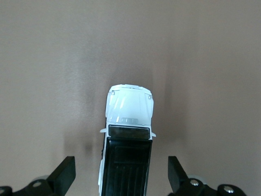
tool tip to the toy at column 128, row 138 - 1.4 in
